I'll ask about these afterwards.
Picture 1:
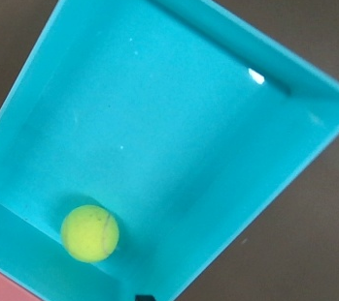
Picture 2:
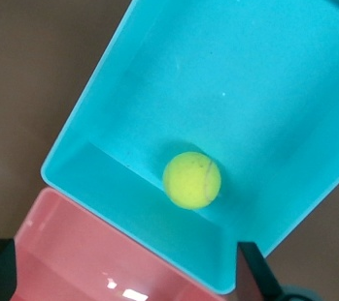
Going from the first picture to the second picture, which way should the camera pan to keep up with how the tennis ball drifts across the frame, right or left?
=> right
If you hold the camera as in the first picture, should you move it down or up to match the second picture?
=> down
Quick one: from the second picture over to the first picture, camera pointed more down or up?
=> up
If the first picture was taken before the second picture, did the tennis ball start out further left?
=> yes
